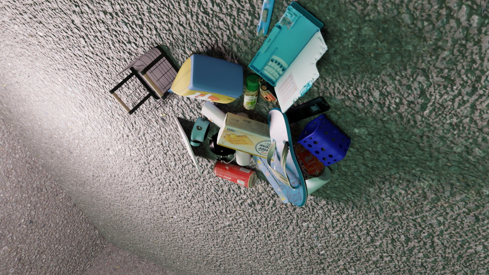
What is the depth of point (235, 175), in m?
1.32
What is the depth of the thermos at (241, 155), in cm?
119.7
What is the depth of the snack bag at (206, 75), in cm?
102.3
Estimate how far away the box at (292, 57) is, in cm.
86.6
